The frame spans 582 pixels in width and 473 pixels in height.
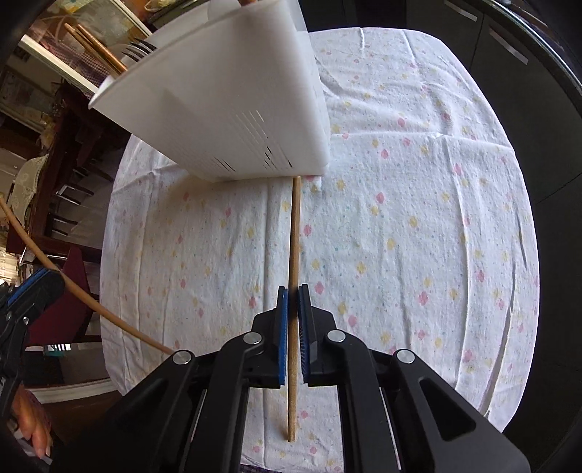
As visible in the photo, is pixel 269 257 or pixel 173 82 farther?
pixel 269 257

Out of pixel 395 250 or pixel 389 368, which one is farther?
pixel 395 250

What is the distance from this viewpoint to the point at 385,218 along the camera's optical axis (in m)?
0.17

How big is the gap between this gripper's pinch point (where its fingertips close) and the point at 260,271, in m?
0.07

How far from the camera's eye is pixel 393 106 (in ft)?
0.63

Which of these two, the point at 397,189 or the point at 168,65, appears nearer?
the point at 168,65

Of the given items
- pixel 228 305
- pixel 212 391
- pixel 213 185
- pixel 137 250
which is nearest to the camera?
pixel 212 391

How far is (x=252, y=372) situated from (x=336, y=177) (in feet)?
0.55

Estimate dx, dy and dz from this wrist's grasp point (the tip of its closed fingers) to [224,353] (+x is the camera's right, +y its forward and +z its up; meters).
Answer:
(-0.024, -0.059, -0.004)

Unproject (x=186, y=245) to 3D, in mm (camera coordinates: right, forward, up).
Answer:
(-113, 228, -6)

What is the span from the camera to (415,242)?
0.537 ft

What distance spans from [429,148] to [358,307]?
0.528 ft

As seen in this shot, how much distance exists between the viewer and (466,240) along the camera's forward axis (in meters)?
0.15

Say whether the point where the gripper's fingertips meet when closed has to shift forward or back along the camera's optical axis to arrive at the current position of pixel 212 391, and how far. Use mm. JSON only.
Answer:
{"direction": "back", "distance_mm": 76}

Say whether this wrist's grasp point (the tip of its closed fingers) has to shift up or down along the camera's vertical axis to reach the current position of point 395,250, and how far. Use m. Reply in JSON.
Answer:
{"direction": "up", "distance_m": 0.028}

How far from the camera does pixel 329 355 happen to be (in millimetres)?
76

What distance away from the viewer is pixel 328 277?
0.589 ft

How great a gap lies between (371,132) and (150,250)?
289 millimetres

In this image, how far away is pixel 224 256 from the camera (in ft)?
0.69

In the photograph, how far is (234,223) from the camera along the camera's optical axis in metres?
0.21

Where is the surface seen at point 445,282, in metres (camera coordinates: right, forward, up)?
(0.129, 0.150, -0.034)

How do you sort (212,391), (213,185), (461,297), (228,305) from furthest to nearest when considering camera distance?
(213,185) → (228,305) → (461,297) → (212,391)

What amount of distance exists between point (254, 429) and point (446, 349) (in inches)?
7.77

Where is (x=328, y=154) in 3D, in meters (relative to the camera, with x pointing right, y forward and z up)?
(0.032, 0.172, 0.070)

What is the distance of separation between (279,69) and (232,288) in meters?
0.18

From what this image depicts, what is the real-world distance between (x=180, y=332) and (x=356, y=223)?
0.695 ft

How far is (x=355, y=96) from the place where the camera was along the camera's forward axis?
205 mm
